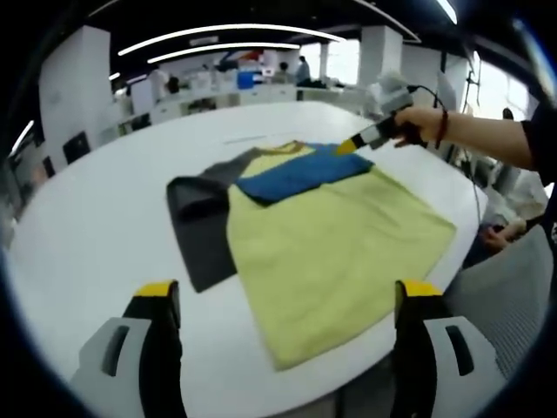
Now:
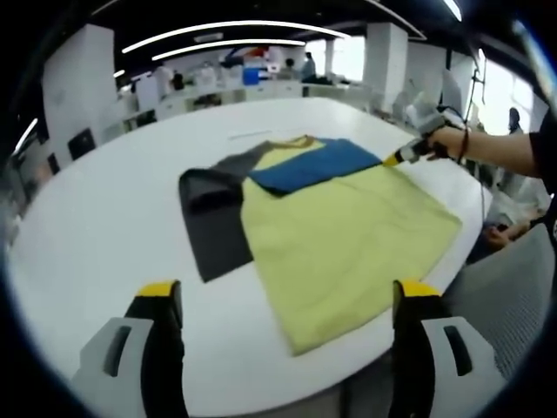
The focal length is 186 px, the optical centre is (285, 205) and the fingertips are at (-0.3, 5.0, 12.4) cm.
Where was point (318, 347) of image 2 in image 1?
[304, 363]
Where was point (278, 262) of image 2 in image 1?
[264, 274]
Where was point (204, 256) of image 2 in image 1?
[194, 265]
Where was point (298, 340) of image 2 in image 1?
[282, 355]
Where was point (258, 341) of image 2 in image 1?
[244, 356]
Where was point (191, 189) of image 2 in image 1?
[178, 197]
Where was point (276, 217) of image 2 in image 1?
[262, 227]
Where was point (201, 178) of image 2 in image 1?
[189, 187]
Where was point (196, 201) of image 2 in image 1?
[184, 210]
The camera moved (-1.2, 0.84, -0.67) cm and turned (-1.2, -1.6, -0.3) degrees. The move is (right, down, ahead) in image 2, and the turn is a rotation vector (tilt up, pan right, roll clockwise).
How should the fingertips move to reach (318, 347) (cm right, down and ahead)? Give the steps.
Same point in image 1: (304, 363)
Lens distortion: too large to triangulate
Depth by eye ~ 13.4 cm
Right of the camera ~ 3.1 cm
Down from the camera ~ 13.3 cm
Offset = (right, down, depth) - fingertips = (3.1, 13.3, 13.4) - (-0.3, 5.0, 12.4) = (3.4, 8.3, 1.0) cm
Would the fingertips close on that exact spot? no
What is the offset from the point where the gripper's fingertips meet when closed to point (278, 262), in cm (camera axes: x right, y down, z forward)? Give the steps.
Same point in image 1: (264, 274)
Lens distortion: too large to triangulate
Depth by eye ~ 21.1 cm
Right of the camera = (x - centre x) * depth / focal length = (278 - 285) * 21.1 / 186 = -0.8 cm
Down from the camera = (y - centre y) * depth / focal length = (262 - 205) * 21.1 / 186 = 6.5 cm
Offset = (right, down, depth) - fingertips = (-0.8, 6.5, 21.1) - (-0.3, 5.0, 12.4) = (-0.5, 1.5, 8.7) cm
Would the fingertips close on that exact spot? no
